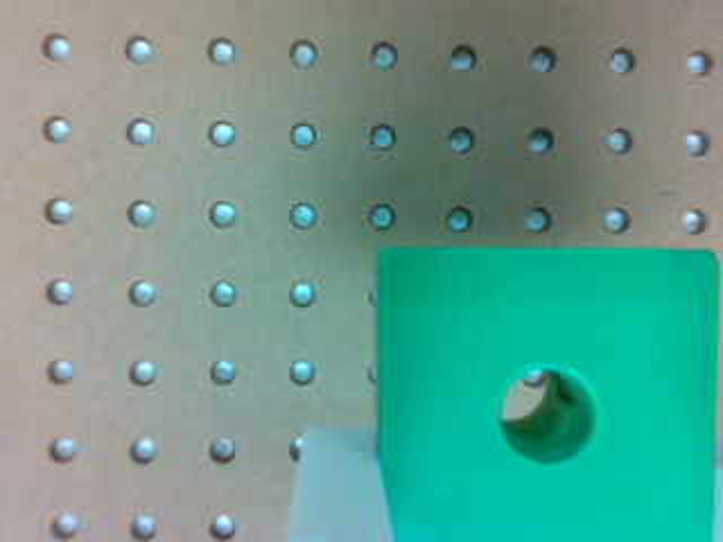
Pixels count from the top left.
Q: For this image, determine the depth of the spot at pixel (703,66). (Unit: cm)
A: That's 22.4 centimeters.
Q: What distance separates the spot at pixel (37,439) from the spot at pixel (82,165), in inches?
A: roughly 3.5 inches
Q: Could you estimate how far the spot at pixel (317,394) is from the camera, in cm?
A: 22.5 centimeters, roughly.
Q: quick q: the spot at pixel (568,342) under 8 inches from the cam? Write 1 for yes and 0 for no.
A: 1
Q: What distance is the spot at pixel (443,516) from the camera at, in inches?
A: I'd estimate 4.8 inches.
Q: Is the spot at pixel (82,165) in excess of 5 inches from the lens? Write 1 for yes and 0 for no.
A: 1
